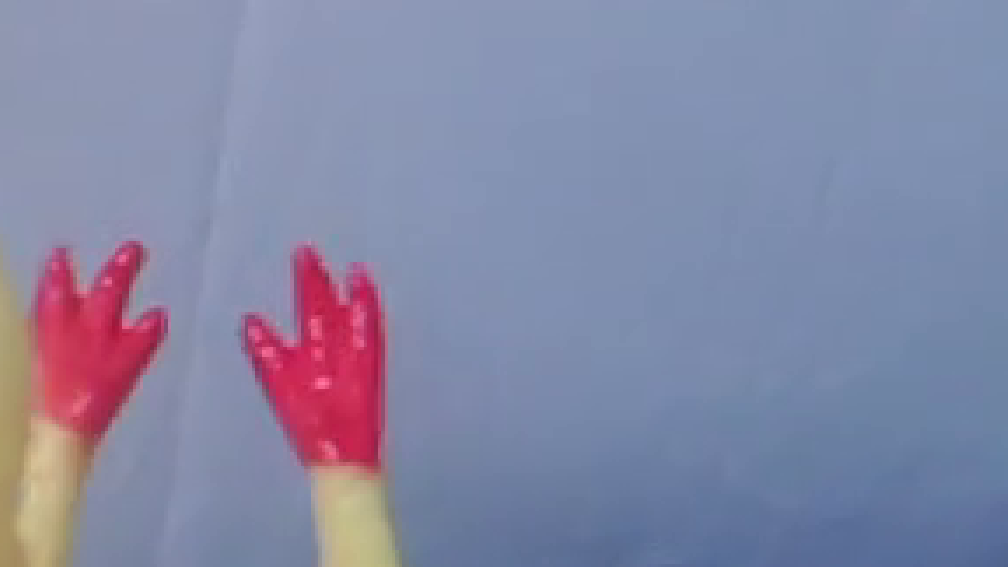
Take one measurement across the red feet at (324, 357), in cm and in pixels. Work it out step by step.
Actual size ≈ 2.6 cm
Edge pixels: (250, 357), (383, 357)
Size in the image = 383 - 250 = 133 px
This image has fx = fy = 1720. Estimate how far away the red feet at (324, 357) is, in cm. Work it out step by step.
Depth = focal length · actual size / size in the image = 1720 · 2.6 / 133 = 33.6 cm
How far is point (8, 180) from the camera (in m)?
0.47
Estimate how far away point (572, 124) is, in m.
0.54
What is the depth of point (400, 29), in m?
0.50
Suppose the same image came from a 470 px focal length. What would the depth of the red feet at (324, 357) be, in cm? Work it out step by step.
Depth = focal length · actual size / size in the image = 470 · 2.6 / 133 = 9.2 cm
